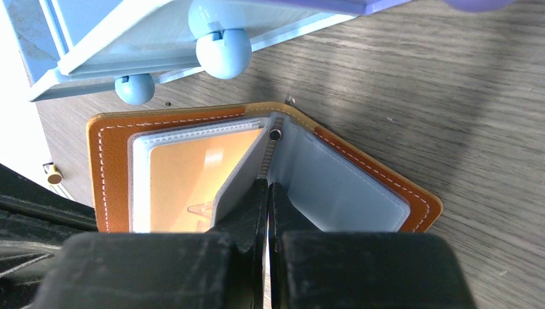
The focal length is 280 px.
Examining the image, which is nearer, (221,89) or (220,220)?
(220,220)

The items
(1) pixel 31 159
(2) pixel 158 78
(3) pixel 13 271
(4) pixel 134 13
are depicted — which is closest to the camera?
(4) pixel 134 13

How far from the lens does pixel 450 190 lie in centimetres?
9.9

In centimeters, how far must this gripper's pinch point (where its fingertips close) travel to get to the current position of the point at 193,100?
7.8

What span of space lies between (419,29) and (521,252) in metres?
0.080

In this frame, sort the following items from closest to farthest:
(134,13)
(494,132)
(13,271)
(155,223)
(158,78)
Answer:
1. (134,13)
2. (494,132)
3. (155,223)
4. (13,271)
5. (158,78)

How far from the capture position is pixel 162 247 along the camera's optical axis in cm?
3.3

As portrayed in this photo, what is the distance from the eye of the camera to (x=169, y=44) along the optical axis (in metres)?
0.088

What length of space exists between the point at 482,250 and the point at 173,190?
11.4cm

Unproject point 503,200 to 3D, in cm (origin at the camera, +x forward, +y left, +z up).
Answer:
(8.9, -7.5, -1.5)

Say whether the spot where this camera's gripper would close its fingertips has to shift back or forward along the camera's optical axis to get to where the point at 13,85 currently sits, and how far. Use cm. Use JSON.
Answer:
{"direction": "forward", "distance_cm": 33.1}

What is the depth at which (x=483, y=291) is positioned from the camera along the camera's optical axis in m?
0.102

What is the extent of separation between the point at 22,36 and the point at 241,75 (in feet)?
0.355

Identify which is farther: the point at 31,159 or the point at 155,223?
the point at 31,159

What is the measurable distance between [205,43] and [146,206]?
0.201ft

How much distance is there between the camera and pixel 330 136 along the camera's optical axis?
0.120 m

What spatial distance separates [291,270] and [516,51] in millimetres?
90

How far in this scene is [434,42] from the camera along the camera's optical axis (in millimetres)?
88

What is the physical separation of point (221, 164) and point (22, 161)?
64.6 centimetres

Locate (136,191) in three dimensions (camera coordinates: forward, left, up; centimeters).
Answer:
(9.9, 4.9, -1.3)

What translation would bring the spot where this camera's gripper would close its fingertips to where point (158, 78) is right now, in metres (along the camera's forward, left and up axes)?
(0.044, 0.078, 0.070)

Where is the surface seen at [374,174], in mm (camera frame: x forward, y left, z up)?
(110, -40, -7)

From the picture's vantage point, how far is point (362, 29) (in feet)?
0.333

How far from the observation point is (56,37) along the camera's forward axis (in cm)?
9.4

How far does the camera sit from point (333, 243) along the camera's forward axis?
3.4 centimetres

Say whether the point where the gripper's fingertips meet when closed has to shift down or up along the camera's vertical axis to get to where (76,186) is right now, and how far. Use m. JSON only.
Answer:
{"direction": "down", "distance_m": 0.035}

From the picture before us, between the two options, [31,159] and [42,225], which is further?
[31,159]
